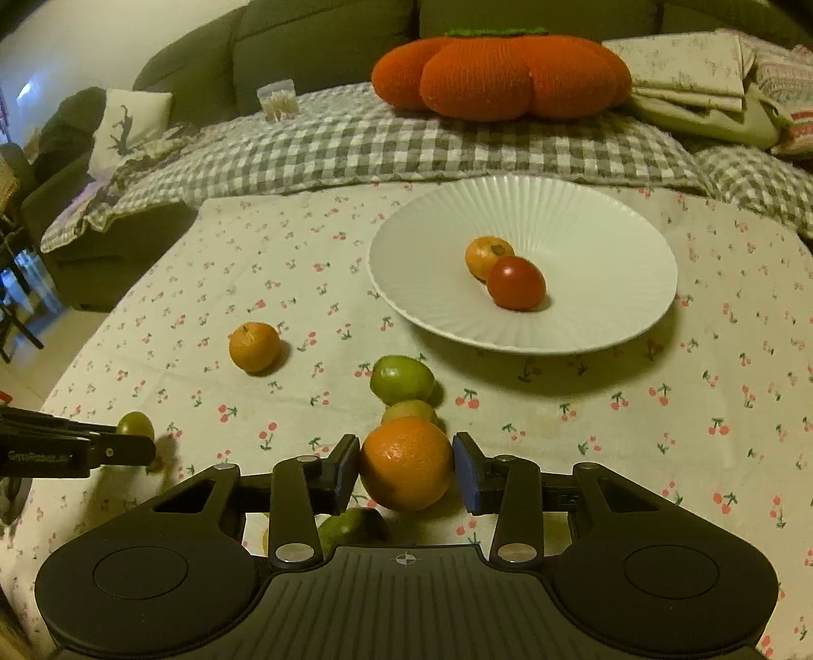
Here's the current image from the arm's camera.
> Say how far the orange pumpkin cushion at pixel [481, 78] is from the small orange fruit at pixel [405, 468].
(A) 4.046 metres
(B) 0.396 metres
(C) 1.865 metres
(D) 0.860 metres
(B) 0.396 metres
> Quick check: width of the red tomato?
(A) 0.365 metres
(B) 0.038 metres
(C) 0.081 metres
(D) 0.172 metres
(B) 0.038 metres
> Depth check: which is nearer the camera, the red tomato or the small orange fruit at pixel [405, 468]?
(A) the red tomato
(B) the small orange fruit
(B) the small orange fruit
